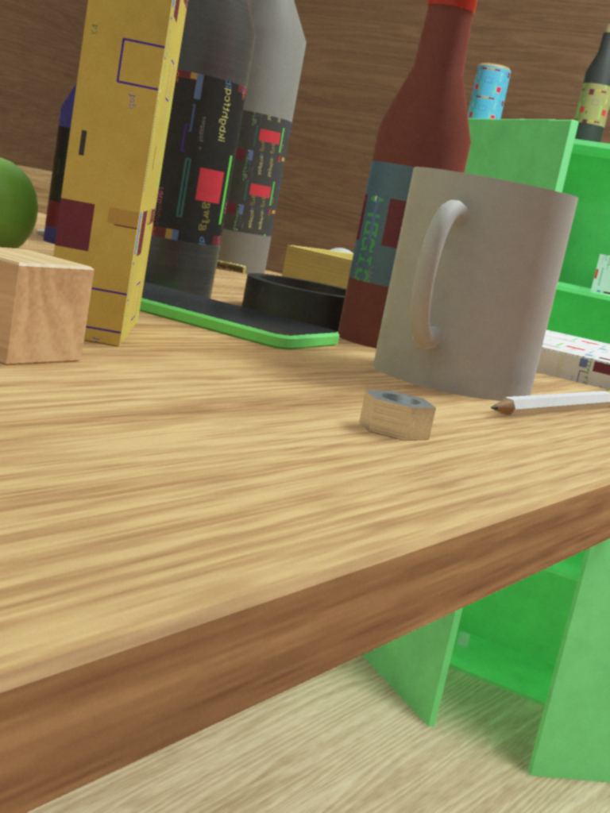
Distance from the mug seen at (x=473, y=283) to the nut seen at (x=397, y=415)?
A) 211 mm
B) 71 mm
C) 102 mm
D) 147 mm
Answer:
D
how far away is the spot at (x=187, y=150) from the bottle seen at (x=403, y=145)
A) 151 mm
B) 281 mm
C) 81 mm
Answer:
A
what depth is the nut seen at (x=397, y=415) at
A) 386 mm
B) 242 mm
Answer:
A
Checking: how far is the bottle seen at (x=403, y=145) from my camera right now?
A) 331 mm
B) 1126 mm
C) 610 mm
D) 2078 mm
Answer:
C
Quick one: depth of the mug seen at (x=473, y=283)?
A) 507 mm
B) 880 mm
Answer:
A
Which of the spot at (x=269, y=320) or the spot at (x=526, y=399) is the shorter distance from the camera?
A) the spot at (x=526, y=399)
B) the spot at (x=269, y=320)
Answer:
A
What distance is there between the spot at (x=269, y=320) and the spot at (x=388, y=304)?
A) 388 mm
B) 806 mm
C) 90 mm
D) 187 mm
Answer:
C
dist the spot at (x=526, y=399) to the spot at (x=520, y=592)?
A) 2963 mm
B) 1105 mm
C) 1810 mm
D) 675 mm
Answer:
C
